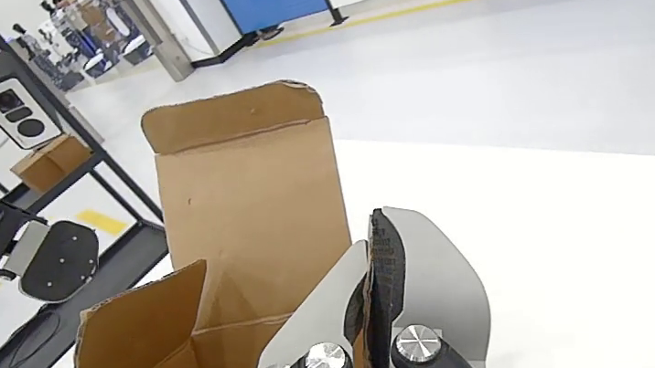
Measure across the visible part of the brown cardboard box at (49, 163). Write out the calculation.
True size ~ 17.6 cm
Edges: (25, 183), (79, 139)
Size in the image = sqrt((79 - 25)**2 + (183 - 139)**2) = 70 px
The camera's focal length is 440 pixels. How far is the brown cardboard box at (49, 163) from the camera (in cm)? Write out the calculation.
Distance = focal length * true size / size in the image = 440 * 17.6 / 70 = 110.6 cm
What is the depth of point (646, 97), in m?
1.396
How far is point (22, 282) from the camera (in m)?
0.283
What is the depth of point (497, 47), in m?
2.095
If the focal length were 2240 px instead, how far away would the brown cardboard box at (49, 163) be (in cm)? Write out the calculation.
Distance = focal length * true size / size in the image = 2240 * 17.6 / 70 = 563.2 cm
